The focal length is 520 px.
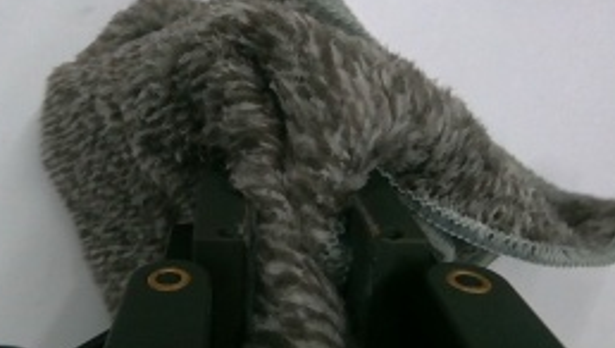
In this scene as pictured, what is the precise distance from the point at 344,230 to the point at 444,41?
0.460ft

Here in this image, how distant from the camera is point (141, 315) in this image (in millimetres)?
62

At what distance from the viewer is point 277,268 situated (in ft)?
0.261

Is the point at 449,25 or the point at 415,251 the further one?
the point at 449,25

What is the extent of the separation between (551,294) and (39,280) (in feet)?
0.575

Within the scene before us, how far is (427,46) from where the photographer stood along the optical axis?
0.667ft

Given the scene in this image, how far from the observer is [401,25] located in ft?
0.666

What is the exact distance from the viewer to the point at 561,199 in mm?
167

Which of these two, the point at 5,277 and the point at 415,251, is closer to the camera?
the point at 415,251

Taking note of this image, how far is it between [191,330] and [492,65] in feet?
0.585

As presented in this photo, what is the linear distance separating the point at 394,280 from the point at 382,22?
14.5cm

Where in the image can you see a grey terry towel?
(272,101)

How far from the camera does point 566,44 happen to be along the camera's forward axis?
214 millimetres

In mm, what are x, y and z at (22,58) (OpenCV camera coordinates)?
(-103, -42, 175)

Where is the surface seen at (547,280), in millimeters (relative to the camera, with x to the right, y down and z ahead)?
(83, 37, 193)

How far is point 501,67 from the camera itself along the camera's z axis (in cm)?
20.7

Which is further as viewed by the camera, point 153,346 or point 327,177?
point 327,177

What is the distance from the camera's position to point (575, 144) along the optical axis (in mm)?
205
